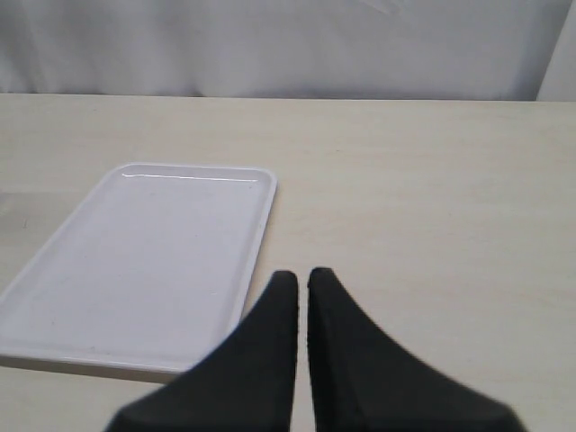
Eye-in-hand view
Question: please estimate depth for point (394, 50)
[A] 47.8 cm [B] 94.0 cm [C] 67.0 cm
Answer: [C] 67.0 cm

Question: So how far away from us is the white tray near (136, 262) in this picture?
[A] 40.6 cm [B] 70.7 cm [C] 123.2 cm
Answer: [A] 40.6 cm

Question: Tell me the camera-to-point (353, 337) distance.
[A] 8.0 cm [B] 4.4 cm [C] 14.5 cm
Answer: [A] 8.0 cm

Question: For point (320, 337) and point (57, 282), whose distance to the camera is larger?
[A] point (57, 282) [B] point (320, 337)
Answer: [A] point (57, 282)

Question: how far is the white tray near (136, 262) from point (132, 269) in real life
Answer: 0.9 cm.

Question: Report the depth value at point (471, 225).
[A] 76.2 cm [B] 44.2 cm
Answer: [B] 44.2 cm

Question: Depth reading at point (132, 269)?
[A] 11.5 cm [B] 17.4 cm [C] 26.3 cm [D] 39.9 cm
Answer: [D] 39.9 cm

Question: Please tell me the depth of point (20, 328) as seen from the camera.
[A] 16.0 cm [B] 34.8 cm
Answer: [B] 34.8 cm

